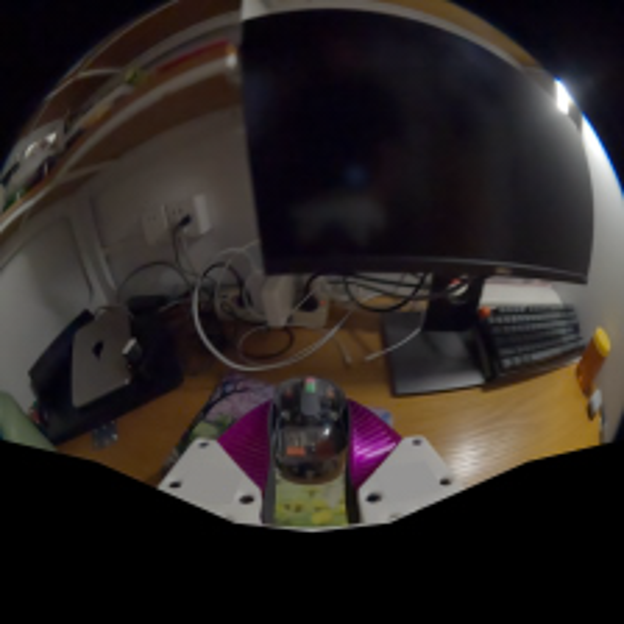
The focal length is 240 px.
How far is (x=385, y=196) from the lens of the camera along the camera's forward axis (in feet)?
0.654

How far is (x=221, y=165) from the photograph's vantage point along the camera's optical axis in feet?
1.320

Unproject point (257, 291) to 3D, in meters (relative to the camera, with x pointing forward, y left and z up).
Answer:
(0.427, 0.098, 0.036)

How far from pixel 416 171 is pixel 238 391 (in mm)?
366

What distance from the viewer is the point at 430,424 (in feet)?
0.894

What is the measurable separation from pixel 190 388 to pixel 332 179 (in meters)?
0.364

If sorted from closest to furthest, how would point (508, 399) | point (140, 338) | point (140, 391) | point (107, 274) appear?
point (508, 399)
point (140, 391)
point (140, 338)
point (107, 274)

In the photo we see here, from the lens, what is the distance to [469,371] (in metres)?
0.318

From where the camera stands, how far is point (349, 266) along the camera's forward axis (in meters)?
0.240

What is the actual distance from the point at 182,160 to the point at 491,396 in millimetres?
729

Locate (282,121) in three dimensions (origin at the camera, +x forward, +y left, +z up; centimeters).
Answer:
(16.7, 2.6, 16.9)

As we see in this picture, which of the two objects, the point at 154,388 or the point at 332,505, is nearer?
the point at 332,505

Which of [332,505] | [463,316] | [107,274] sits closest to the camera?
[332,505]

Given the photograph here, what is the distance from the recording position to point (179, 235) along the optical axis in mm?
470

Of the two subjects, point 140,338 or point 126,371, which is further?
point 140,338

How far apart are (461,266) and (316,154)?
0.186 meters

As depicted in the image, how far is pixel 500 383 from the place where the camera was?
0.298m

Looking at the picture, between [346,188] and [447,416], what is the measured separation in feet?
1.021

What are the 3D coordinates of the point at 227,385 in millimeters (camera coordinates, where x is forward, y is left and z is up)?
(356, 135, -118)

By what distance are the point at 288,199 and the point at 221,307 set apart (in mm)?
340

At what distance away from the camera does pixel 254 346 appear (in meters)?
0.428

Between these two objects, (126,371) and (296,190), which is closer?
(296,190)

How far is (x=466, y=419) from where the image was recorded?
265 mm
